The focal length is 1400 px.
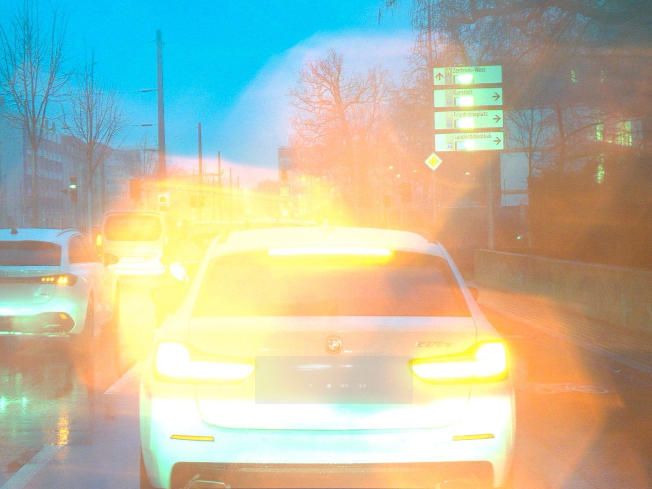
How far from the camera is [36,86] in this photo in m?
33.9

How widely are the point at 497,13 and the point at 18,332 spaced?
17419mm

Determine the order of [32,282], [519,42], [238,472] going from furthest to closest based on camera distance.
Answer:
[519,42] > [32,282] > [238,472]

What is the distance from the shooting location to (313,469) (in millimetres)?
6056

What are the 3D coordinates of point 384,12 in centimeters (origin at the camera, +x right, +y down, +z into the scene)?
(149, -591, 3575)

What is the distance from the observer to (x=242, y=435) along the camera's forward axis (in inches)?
240

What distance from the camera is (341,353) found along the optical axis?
612 centimetres

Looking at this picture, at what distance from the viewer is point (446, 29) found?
3572 centimetres

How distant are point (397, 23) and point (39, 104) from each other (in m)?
13.4

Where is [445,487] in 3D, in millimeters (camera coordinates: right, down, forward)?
(521, 1057, 6129)

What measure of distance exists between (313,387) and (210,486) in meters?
0.62

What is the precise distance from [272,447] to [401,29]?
3042 cm

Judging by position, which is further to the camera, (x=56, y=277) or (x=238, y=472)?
(x=56, y=277)

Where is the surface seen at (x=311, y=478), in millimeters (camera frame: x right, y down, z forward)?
(-65, 1014, 6092)

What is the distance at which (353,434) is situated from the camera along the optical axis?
6115 mm

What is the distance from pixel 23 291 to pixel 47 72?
19.5 meters

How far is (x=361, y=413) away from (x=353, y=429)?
8 centimetres

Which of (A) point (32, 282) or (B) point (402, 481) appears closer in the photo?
(B) point (402, 481)

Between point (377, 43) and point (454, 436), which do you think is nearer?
point (454, 436)

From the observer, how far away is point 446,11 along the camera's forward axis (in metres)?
35.6

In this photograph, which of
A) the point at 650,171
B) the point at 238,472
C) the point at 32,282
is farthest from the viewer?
the point at 650,171

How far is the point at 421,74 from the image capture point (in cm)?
3589

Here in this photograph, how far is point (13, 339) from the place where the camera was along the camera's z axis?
1563cm
